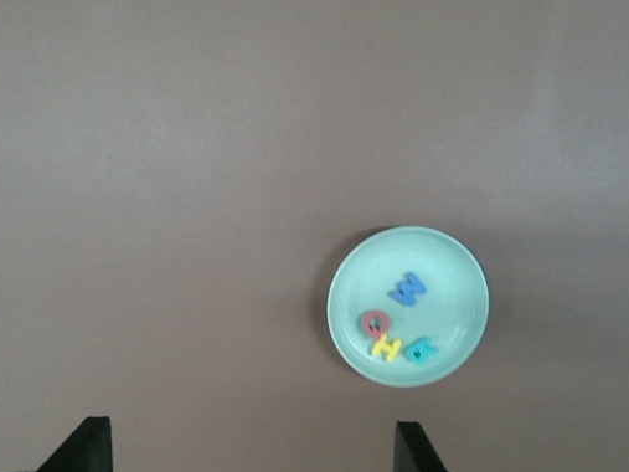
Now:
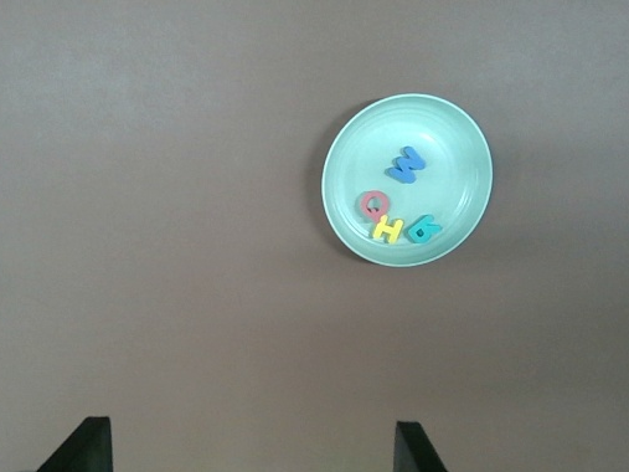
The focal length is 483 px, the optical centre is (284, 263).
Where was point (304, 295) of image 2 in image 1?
[300, 402]
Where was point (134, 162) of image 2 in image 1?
[153, 261]
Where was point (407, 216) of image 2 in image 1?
[406, 336]
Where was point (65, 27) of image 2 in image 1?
[108, 137]
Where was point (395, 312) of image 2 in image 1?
[387, 428]
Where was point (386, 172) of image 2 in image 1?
[389, 293]
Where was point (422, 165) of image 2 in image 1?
[423, 290]
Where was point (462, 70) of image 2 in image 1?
[464, 209]
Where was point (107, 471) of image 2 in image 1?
on the gripper
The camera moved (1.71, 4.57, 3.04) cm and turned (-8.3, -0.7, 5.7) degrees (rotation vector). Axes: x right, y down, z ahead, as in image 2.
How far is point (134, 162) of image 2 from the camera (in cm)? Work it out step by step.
In image 1: (153, 261)
Lens distortion: small
With the camera's turn undone = (153, 261) rotated by (8.3, 0.7, -5.7) degrees = (155, 204)
Parallax in y = 204 - 162 = 42 px
Pixels from centre = 204 - 263 = -59 px
Depth = (focal length * move down - pixels from centre * move ahead) / parallax = (483 * 4.57 - (-59) * 3.04) / 42 = (2207.31 - (-179.36)) / 42 = 2386.67 / 42 = 56.8 cm
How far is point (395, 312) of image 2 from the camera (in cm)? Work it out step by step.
In image 1: (387, 428)
Lens distortion: small
With the camera's turn undone = (387, 428) rotated by (8.3, 0.7, -5.7) degrees = (401, 343)
Parallax in y = 343 - 312 = 31 px
Pixels from centre = 343 - 263 = 80 px
Depth = (focal length * move down - pixels from centre * move ahead) / parallax = (483 * 4.57 - 80 * 3.04) / 31 = (2207.31 - 243.2) / 31 = 1964.11 / 31 = 63.4 cm
